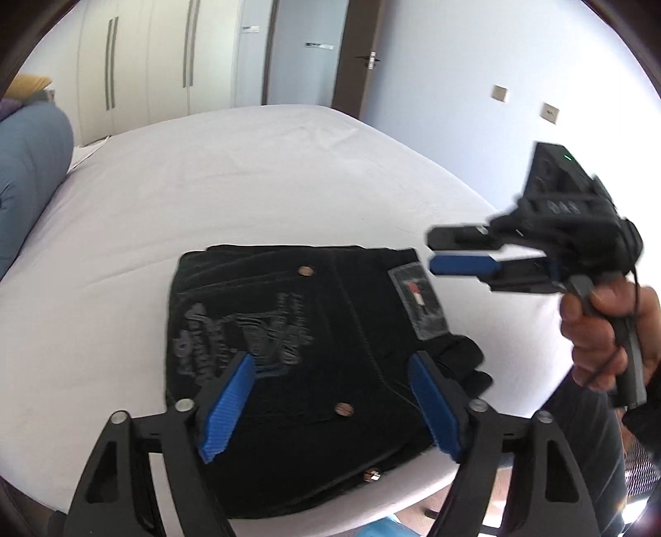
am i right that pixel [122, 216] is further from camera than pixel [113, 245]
yes
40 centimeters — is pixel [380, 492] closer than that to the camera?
yes
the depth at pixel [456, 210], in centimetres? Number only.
47.9
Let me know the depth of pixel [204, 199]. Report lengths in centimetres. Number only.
40.5
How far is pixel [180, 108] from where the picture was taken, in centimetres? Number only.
165.9
